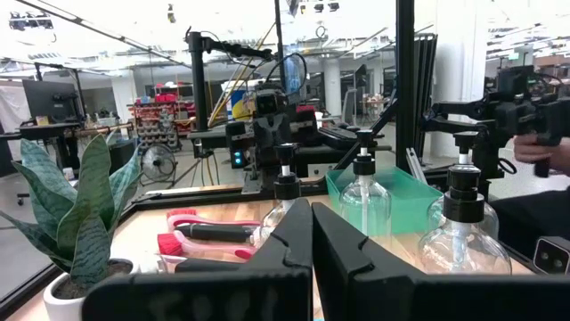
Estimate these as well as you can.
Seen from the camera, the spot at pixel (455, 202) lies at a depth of 10 in.
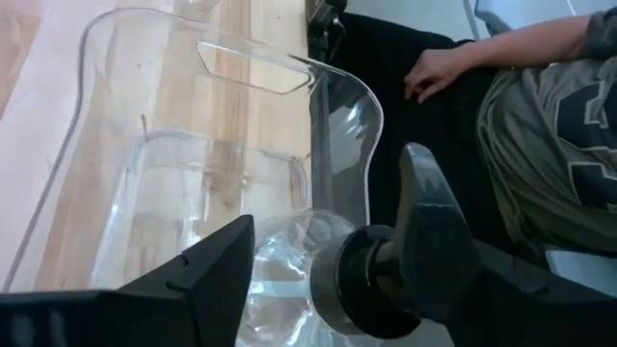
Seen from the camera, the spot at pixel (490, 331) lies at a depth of 3 in.
